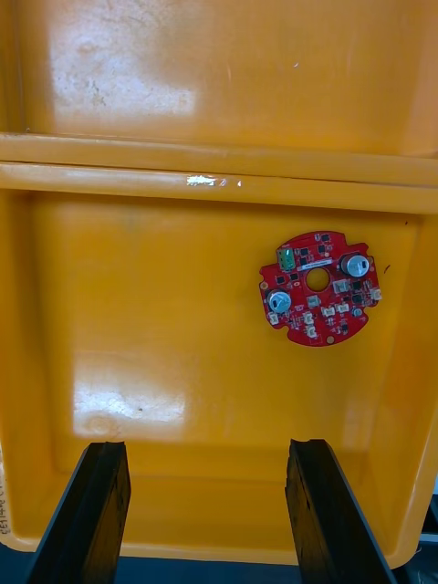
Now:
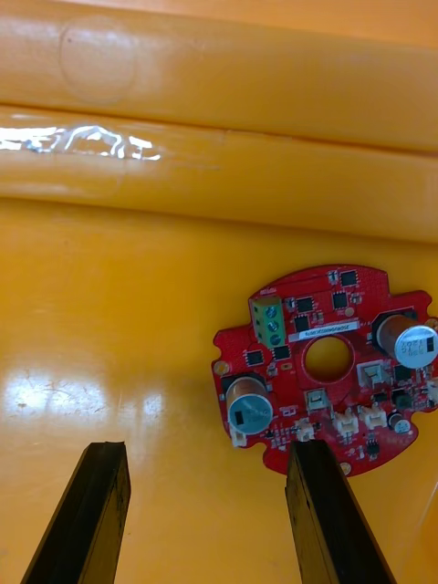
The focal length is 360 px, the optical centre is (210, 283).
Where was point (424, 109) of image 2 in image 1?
[329, 167]
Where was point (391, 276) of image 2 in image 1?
[347, 235]
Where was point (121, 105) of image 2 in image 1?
[240, 171]
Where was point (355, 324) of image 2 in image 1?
[330, 261]
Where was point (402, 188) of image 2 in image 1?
[326, 191]
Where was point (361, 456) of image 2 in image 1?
[339, 332]
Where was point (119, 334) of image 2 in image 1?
[212, 271]
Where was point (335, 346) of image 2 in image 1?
[321, 273]
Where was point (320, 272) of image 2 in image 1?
[311, 235]
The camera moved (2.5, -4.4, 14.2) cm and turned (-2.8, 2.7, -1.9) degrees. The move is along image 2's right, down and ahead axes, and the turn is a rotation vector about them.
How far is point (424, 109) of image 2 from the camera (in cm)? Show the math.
Same point in image 1: (329, 167)
Lens distortion: small
With the camera's turn undone = (329, 167) rotated by (2.8, -2.7, 1.9) degrees = (316, 153)
Shift in x = 316 - 424 = -108 px
Pixels from centre = 316 - 210 = 106 px
Depth = (focal length × move right - pixels from centre × move ahead) / shift = (360 × 2.5 - 106 × 14.2) / (-108) = (900 - 1505.2) / (-108) = -605.2 / (-108) = 5.6 cm
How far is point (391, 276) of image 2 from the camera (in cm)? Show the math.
Same point in image 1: (347, 235)
Lens distortion: small
With the camera's turn undone = (347, 235) rotated by (2.8, -2.7, 1.9) degrees = (331, 222)
Shift in x = 331 - 391 = -60 px
Pixels from centre = 331 - 210 = 121 px
Depth = (focal length × move right - pixels from centre × move ahead) / shift = (360 × 2.5 - 121 × 14.2) / (-60) = (900 - 1718.2) / (-60) = -818.2 / (-60) = 13.6 cm
